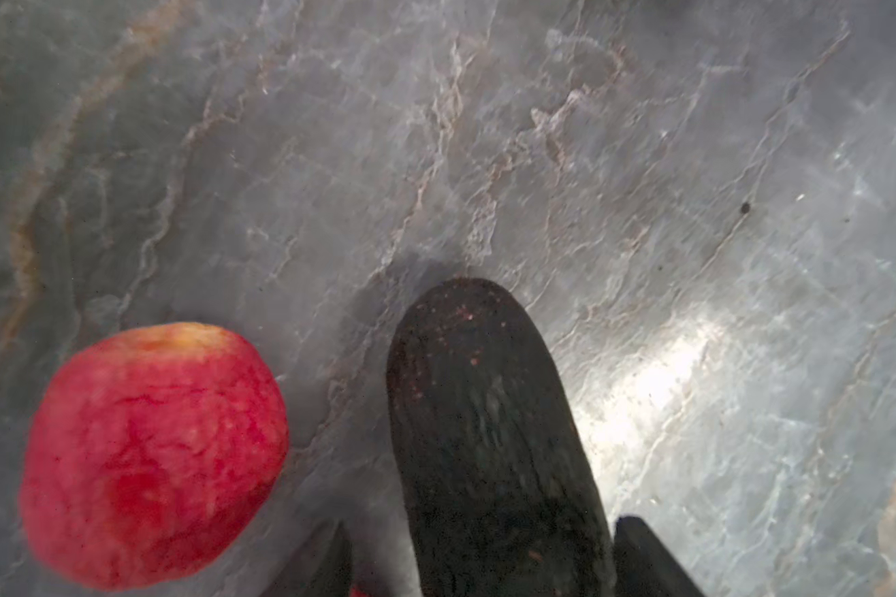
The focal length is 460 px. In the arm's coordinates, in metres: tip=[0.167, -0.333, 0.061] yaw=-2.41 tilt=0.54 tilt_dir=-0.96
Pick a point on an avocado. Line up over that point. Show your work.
Avocado: at (502, 496)
Where the gripper would land: (462, 548)
Gap right in the picture ≈ 0.007 m
Gap up in the picture ≈ 0.010 m
Picture right, in the arm's axes = (cos(yaw), sin(yaw)) = (cos(-2.41), sin(-2.41)) = (-0.744, -0.668)
Picture up, in the arm's axes = (-sin(yaw), cos(yaw)) = (0.668, -0.744)
Move = gap right · picture right + gap up · picture up = 0.007 · (-0.744, -0.668) + 0.010 · (0.668, -0.744) = (0.001, -0.012) m
Goal = tip + move = (0.167, -0.333) + (0.001, -0.012) = (0.168, -0.345) m
Length of the move = √(0.001² + (-0.012)²) = 0.012 m
Already lined up (within 0.02 m)? 0.012 < 0.02, so yes
